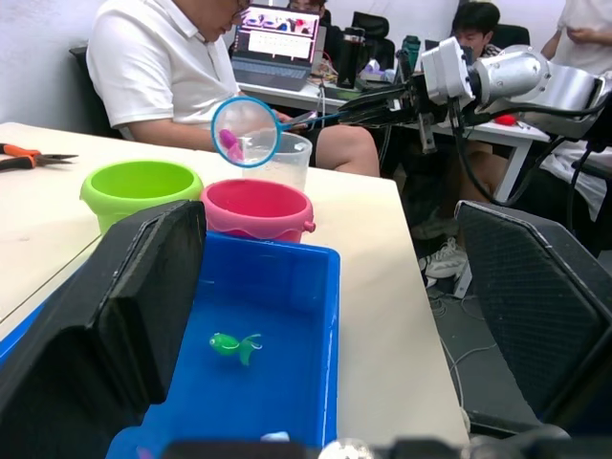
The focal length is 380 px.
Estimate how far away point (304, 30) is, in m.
1.37
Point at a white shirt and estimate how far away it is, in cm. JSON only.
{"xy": [154, 69], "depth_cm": 81.8}
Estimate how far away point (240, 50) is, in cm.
141.4
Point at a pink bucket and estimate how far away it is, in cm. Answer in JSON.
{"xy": [250, 207], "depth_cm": 42.2}
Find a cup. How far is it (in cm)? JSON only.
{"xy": [288, 166], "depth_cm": 45.8}
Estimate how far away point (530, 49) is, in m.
0.38
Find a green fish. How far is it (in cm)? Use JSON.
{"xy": [226, 344], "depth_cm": 29.5}
